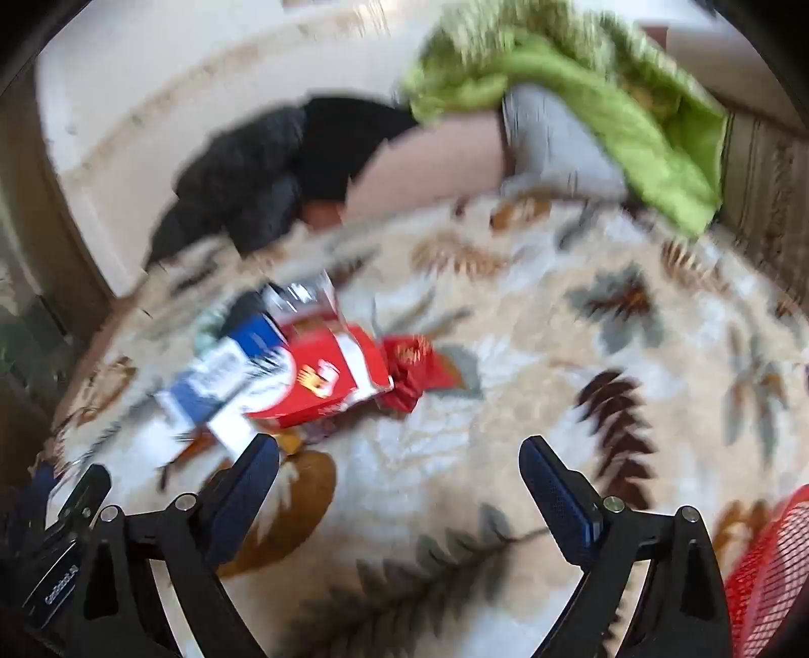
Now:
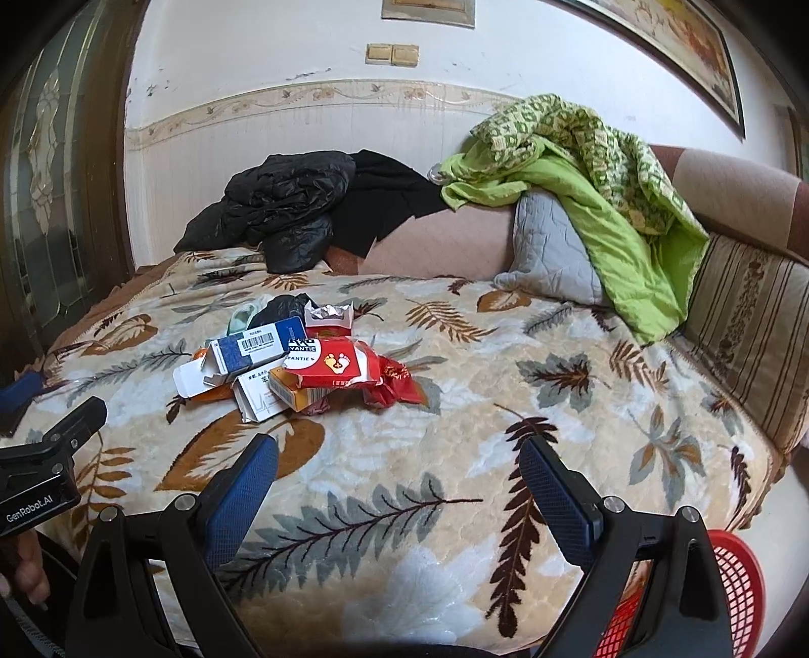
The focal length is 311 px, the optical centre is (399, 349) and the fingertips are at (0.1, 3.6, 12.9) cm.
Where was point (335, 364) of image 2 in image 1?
[317, 383]
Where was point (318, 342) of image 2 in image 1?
[289, 355]
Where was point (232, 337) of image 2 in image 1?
[187, 378]
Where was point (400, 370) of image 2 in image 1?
[417, 344]
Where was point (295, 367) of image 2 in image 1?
[262, 407]
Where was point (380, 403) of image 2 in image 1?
[399, 408]
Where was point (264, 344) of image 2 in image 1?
[229, 371]
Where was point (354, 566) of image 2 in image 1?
[410, 649]
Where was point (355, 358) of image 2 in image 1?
[344, 362]
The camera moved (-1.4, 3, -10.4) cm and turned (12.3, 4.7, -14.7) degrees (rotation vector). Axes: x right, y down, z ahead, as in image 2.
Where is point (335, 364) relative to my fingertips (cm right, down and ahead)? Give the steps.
Same point in image 1: (317, 383)
Lens distortion: small
Corrected for the turn = (317, 383) rotated by (-12.3, -4.7, 14.7) degrees = (270, 427)
Shift in x = 270 − 335 = -65 px
Pixels from centre = 270 − 399 = -129 px
Depth = (focal length × move right − pixels from centre × move ahead) / shift = (311 × (-1.4) − (-129) × (-10.4)) / (-65) = (-435.4 − 1341.6) / (-65) = -1777 / (-65) = 27.3 cm
Right of the camera = (x − centre x) × depth / focal length = (335 − 399) × 27.3 / 311 = -5.6 cm
Down from the camera = (y − centre y) × depth / focal length = (364 − 349) × 27.3 / 311 = 1.3 cm
Offset = (right, down, depth) − fingertips = (-5.6, 1.3, 27.3) − (0.1, 3.6, 12.9) = (-5.7, -2.3, 14.4) cm
Between the fingers? no
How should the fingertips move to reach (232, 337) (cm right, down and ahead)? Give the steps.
Same point in image 1: (187, 378)
Lens distortion: too large to triangulate
Estimated depth ≈ 27.3 cm
Right of the camera ≈ -16.3 cm
Down from the camera ≈ -1.2 cm
Offset = (right, down, depth) − fingertips = (-16.3, -1.2, 27.3) − (0.1, 3.6, 12.9) = (-16.4, -4.8, 14.4) cm
Between the fingers? no
